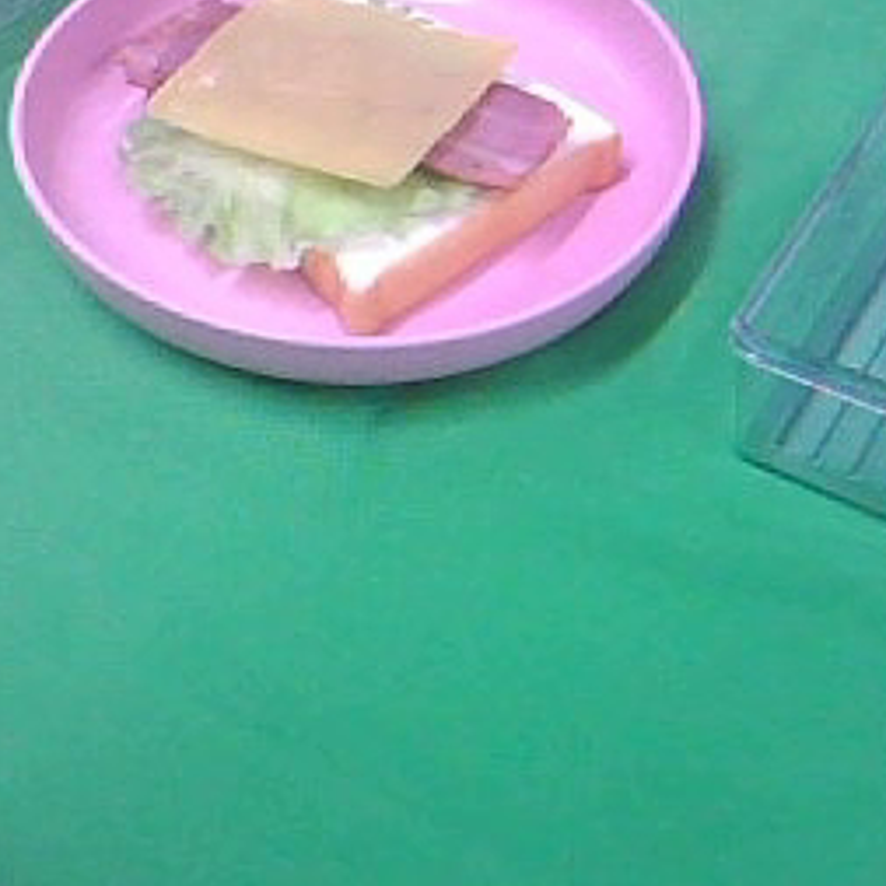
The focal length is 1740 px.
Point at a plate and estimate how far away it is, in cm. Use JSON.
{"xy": [590, 36], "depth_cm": 57.0}
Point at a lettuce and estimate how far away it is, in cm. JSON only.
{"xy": [246, 211], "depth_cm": 50.0}
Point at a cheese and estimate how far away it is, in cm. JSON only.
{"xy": [327, 82], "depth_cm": 52.4}
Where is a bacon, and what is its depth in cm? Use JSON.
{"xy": [513, 131], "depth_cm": 51.3}
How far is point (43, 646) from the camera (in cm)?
42.8
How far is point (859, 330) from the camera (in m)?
0.502
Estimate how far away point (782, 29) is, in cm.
60.3
